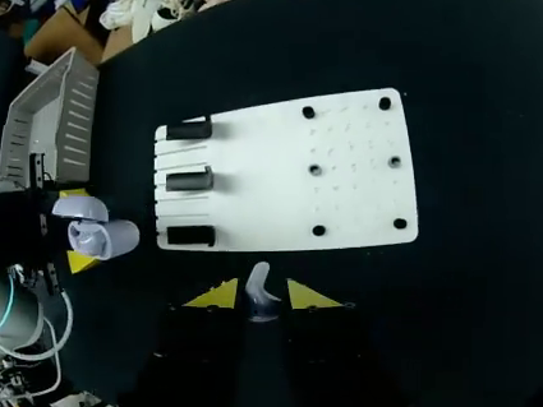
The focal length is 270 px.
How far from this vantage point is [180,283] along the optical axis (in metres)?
0.318

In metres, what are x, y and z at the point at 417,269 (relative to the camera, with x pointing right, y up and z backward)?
(0.150, -0.071, -0.244)

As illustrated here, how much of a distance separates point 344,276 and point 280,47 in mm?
273

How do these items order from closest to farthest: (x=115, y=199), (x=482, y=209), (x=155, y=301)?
(x=482, y=209), (x=155, y=301), (x=115, y=199)

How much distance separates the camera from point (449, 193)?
9.26 inches

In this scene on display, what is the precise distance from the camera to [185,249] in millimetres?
311

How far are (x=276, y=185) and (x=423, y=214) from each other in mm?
156

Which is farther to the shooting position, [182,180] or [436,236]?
[182,180]

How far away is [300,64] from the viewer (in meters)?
0.280

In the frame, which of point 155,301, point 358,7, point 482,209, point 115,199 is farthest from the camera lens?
point 115,199

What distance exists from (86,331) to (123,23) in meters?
0.936

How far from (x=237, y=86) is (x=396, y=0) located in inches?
9.53

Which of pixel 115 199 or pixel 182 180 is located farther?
pixel 115 199

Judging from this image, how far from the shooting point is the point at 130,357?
349 millimetres

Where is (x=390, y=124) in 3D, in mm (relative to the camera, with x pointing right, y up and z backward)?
(121, 78, -245)

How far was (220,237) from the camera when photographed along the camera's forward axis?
11.61 inches

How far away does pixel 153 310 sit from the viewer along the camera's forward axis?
1.088 ft

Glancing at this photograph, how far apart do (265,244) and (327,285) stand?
79 millimetres

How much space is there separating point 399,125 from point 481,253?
0.547 feet

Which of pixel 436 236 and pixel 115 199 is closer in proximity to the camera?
pixel 436 236

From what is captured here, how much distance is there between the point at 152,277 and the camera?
1.088 feet

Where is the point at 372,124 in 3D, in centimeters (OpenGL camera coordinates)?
(10.3, 7.8, -25.1)

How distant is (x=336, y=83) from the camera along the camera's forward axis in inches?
10.58
